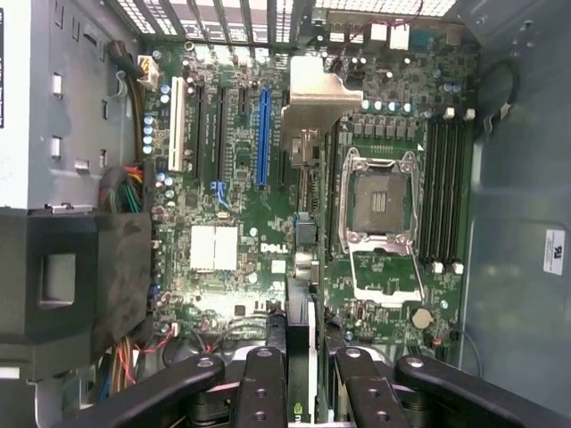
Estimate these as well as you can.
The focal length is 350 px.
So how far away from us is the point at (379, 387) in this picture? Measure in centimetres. Somewhere near 8.4 cm.
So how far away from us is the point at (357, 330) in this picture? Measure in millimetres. The camera is 350 mm from the point at (357, 330).
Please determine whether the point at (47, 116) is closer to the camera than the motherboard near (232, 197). yes
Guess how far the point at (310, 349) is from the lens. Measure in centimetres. About 13.1 cm.
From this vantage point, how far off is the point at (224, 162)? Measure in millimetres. Looks like 337 mm.
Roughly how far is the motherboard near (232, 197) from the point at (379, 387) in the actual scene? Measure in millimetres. Roughly 272 mm in a straight line.
